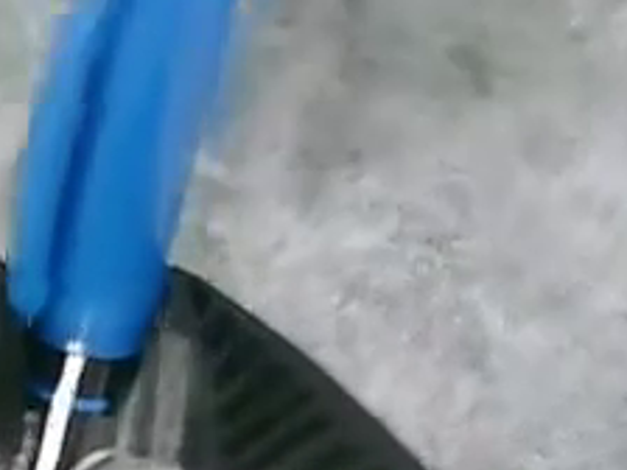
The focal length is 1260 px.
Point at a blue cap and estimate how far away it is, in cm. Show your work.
Position in the image: (132, 76)
Opposite edges: (38, 96), (200, 142)
Apparent size = √((200 − 38)² + (142 − 96)²) = 168 px
Physical size ≈ 1.6 cm
Distance = focal length × physical size / apparent size = 1260 × 1.6 / 168 = 12.0 cm
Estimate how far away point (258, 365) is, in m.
0.114
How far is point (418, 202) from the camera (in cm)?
14.4
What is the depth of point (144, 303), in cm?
12.2
